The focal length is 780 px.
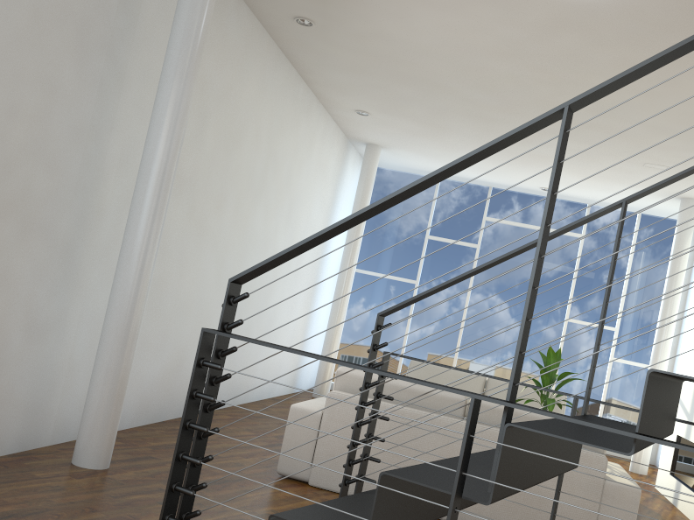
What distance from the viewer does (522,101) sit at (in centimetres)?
505

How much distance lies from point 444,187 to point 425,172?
27 centimetres

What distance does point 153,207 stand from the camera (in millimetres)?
3166

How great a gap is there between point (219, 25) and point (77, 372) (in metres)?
1.94

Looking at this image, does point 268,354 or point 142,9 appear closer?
point 142,9

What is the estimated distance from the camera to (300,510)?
1.83m

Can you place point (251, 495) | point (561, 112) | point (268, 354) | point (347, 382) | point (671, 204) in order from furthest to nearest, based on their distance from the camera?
point (671, 204), point (268, 354), point (347, 382), point (251, 495), point (561, 112)

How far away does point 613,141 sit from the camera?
5.48 m

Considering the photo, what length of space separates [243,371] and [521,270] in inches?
136

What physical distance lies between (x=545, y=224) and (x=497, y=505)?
2.15m

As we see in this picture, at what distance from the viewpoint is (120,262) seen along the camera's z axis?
316 centimetres

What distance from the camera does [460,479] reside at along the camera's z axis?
1522mm

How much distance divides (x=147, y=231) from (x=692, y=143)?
374cm

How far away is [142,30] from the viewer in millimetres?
3425

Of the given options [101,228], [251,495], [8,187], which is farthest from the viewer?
[101,228]

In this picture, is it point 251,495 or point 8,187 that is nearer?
point 8,187

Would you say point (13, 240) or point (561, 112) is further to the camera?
point (13, 240)

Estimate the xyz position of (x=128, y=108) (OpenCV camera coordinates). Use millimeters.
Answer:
(-953, -662, 3432)

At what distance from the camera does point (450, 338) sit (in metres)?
7.95

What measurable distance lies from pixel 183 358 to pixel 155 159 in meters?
1.68

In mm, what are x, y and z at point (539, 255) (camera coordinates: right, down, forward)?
(394, -10, 1575)

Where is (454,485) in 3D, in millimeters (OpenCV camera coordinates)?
(212, 443, 1510)

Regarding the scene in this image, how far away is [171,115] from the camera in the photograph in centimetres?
319
